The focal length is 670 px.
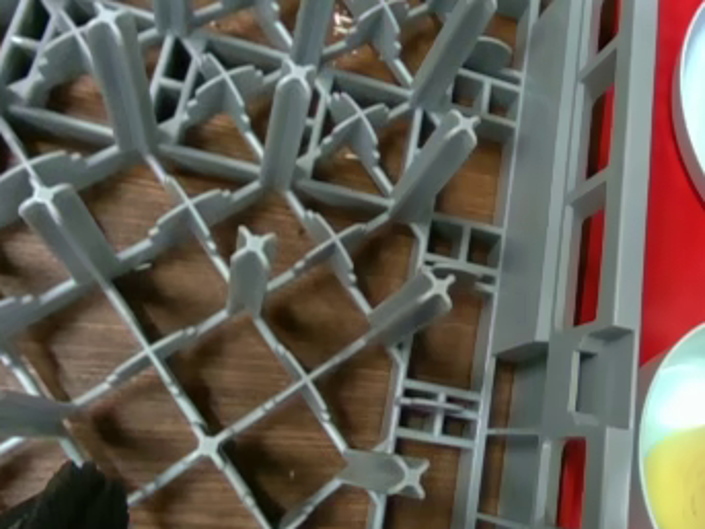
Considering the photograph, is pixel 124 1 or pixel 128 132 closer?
pixel 128 132

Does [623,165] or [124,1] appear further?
[124,1]

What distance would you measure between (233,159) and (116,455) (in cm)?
11.9

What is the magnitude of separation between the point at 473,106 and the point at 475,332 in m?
0.102

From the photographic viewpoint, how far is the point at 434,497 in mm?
259

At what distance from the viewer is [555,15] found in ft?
0.925

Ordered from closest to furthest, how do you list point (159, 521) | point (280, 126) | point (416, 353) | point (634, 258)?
point (634, 258) → point (280, 126) → point (159, 521) → point (416, 353)

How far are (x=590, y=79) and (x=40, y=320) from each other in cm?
22.2

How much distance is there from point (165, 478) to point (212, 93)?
0.141 m

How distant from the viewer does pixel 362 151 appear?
27.5 centimetres

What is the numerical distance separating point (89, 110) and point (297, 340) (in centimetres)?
12.1

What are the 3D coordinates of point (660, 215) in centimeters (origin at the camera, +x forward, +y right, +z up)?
(31.1, 15.2, 2.5)

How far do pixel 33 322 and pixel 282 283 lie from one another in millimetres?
86

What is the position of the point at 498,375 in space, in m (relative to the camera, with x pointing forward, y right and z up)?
(0.270, 0.061, -0.046)

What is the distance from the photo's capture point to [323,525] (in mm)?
252

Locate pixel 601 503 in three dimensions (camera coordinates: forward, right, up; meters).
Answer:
(0.172, 0.067, -0.065)

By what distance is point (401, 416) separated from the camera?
26.2 cm

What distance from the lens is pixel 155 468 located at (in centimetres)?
25.0

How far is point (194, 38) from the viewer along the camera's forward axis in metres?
0.277

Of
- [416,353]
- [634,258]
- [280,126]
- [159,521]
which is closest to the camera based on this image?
[634,258]

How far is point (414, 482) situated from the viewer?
0.204m

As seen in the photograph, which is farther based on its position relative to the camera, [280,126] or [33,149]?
[33,149]

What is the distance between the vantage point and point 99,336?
258 mm
